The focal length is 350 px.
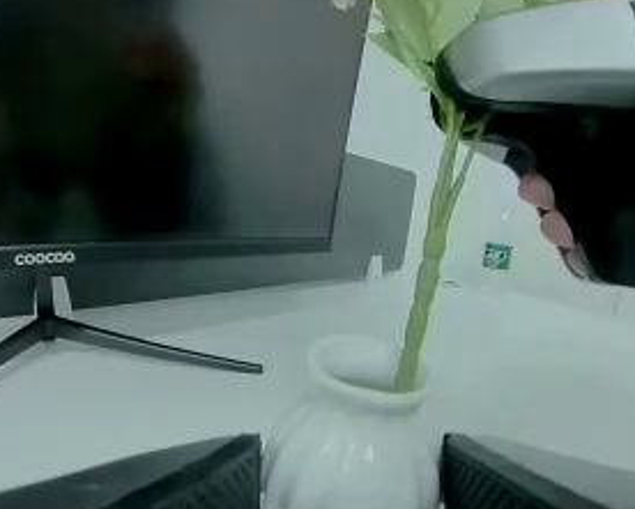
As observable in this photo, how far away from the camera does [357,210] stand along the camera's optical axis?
0.666 meters

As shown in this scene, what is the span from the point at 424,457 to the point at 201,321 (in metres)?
0.372

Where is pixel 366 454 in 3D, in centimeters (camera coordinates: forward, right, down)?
(7.4, 1.1, 4.8)

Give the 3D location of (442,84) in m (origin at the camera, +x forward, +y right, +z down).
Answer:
(0.102, 0.040, -0.056)

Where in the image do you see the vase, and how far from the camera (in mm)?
(346, 473), 73 mm

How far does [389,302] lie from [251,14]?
467 mm

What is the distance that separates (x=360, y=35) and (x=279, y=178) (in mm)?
204

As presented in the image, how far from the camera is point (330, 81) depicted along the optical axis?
37.0 cm

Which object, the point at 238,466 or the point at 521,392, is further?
the point at 521,392

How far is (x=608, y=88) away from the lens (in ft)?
0.247

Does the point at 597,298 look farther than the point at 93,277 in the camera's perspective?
Yes

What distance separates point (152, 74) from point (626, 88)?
0.962ft

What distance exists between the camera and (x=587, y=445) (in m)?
0.221

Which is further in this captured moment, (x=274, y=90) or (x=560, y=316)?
(x=560, y=316)

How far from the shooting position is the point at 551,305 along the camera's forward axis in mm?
709

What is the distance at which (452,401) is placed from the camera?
292 mm

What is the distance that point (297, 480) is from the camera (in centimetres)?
7.7

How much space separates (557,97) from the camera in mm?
87
